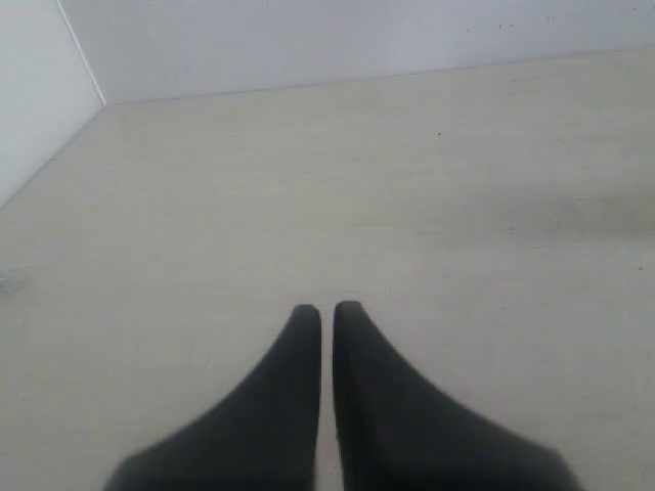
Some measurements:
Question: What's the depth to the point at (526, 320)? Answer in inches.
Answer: Roughly 12.1 inches.

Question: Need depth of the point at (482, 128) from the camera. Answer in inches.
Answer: That's 19.6 inches.

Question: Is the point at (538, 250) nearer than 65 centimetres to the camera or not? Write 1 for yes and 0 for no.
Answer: 1

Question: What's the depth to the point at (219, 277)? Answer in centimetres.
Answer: It's 37.6 centimetres away.

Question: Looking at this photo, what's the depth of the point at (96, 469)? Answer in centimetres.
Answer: The camera is 27.0 centimetres from the point at (96, 469).

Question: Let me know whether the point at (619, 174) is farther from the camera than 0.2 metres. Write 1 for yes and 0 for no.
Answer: 1

